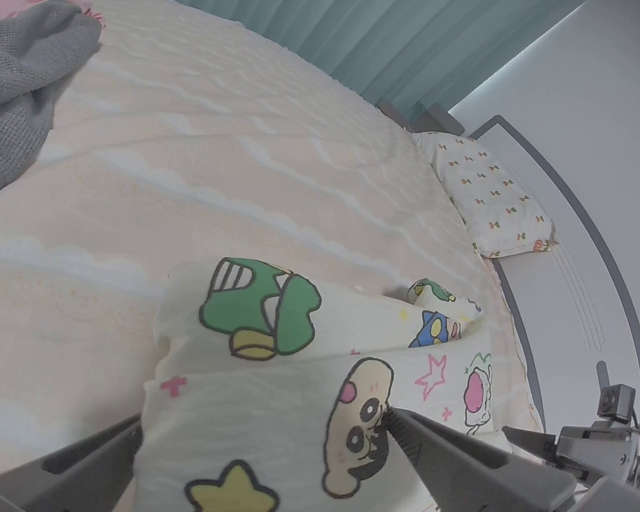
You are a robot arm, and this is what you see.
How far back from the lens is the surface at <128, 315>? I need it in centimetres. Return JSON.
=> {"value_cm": 8.4}
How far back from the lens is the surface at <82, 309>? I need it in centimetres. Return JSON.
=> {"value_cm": 7.1}
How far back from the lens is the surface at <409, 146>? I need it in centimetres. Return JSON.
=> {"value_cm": 86.7}
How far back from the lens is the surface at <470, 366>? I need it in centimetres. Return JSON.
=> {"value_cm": 13.3}
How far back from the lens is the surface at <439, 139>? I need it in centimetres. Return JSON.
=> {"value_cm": 100.6}
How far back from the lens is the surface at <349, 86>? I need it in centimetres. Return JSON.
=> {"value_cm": 124.4}
